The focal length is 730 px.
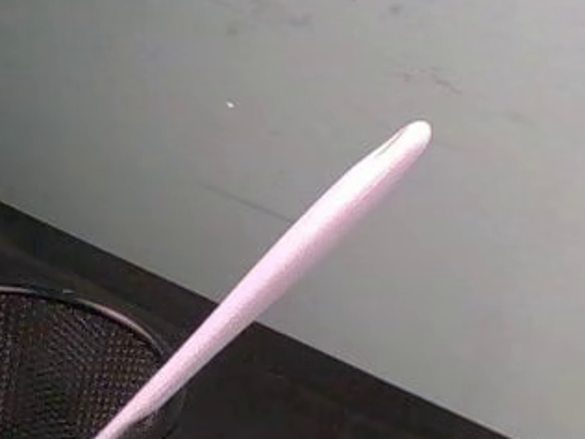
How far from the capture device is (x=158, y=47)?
0.78 meters

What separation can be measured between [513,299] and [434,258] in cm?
8.8

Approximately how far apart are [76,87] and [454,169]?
1.373 ft

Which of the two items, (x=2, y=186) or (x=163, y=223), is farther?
(x=2, y=186)

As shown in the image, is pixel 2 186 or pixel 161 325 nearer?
pixel 161 325

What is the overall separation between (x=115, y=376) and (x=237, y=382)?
0.16 m

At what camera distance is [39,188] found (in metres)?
0.88

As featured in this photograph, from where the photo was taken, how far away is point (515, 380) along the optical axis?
28.60 inches

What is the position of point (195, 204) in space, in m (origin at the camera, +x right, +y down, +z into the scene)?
(-0.104, -0.014, 0.810)

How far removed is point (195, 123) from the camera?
784 millimetres

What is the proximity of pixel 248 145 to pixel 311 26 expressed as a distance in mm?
134

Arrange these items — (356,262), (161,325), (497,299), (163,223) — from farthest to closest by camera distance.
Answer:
(163,223) → (356,262) → (497,299) → (161,325)

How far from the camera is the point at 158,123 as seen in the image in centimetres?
80.1

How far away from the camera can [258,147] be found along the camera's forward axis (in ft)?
2.51

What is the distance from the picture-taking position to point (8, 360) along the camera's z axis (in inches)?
9.28

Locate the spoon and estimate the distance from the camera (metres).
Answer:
(254,295), 0.186 metres

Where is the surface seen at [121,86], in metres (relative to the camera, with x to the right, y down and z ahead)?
(-0.179, -0.138, 0.805)

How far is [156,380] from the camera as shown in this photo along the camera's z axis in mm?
196
